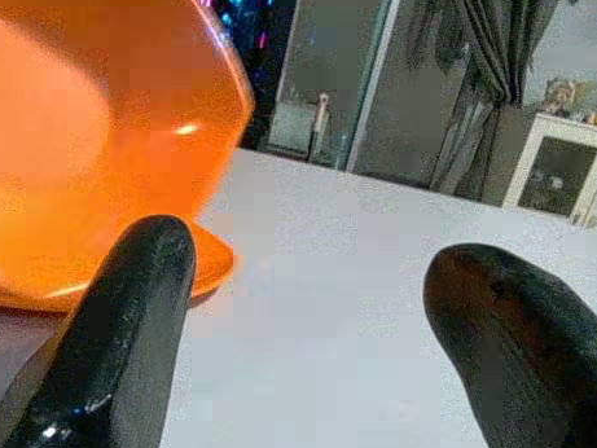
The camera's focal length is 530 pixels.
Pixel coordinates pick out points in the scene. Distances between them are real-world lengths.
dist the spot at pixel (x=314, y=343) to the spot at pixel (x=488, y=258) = 23.1cm.
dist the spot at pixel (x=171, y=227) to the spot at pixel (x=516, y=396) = 6.1cm.
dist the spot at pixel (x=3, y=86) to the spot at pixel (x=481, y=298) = 28.1cm.
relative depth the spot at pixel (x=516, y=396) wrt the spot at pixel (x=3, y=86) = -20.0cm.
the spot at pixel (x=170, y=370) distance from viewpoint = 8.3cm.
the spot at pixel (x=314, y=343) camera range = 30.9cm.
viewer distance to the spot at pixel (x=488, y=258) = 8.8cm.
